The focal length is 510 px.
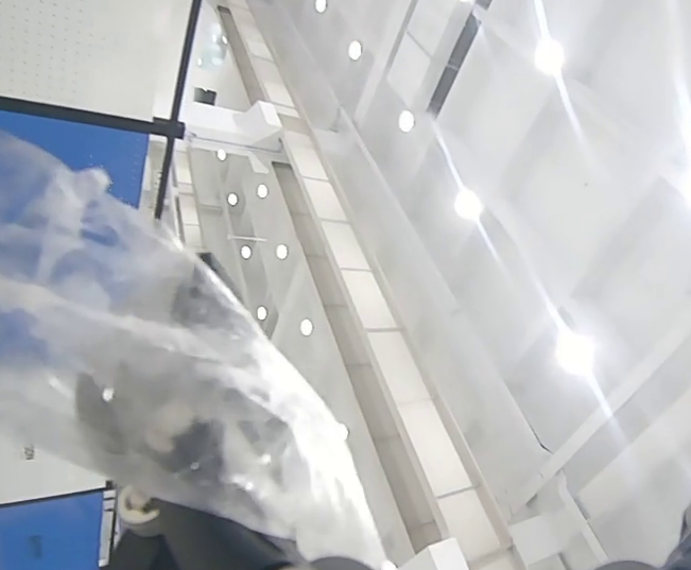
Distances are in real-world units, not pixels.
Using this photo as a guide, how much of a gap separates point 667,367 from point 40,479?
4.721 metres

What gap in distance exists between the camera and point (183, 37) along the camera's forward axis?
2130 millimetres

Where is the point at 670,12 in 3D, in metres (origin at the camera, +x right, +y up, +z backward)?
(2.874, 2.511, -3.948)

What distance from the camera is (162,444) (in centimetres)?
8.5

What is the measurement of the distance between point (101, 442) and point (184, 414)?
1.2cm

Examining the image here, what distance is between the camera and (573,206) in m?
4.767

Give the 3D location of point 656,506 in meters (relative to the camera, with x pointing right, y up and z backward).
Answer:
(2.702, -2.012, -4.024)

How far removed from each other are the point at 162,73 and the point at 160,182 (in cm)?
52.2

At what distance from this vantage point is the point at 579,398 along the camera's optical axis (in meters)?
4.799

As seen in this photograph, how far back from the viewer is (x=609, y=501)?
14.471 ft

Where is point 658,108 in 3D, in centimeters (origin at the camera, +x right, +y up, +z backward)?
(281.6, 163.5, -408.4)

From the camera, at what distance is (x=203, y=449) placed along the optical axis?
84mm

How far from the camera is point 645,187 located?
4150 mm

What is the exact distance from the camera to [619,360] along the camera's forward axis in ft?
14.598

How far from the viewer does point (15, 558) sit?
4136 millimetres
